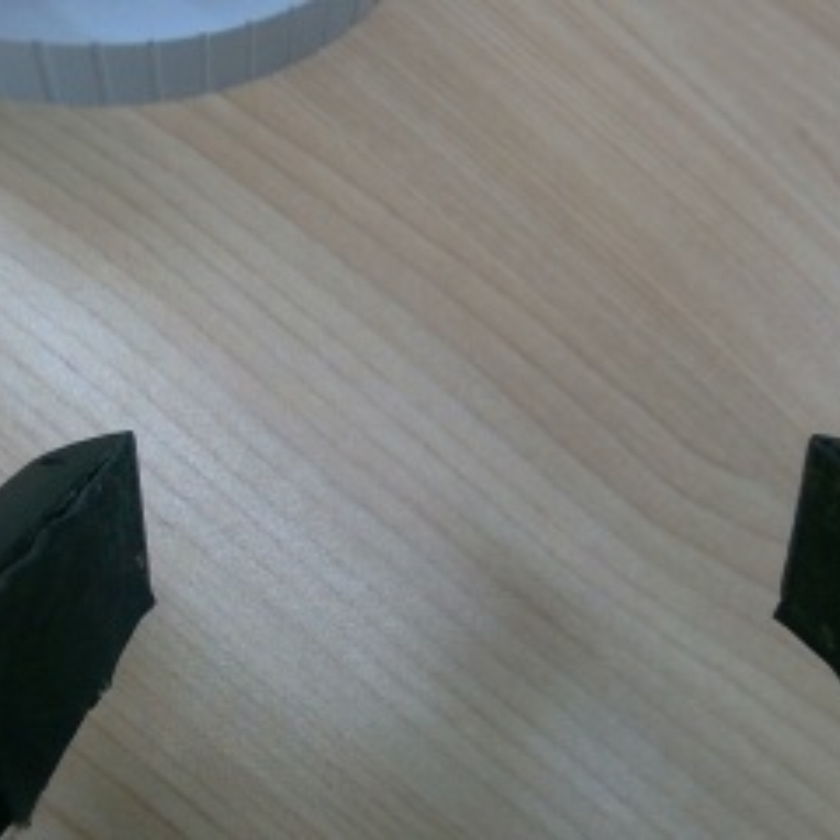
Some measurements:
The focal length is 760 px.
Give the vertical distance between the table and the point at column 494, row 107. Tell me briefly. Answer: It's 0.0 centimetres up.
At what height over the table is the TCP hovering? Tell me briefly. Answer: I'd estimate 2.6 centimetres.
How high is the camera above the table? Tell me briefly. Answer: The camera is at 12.9 centimetres.
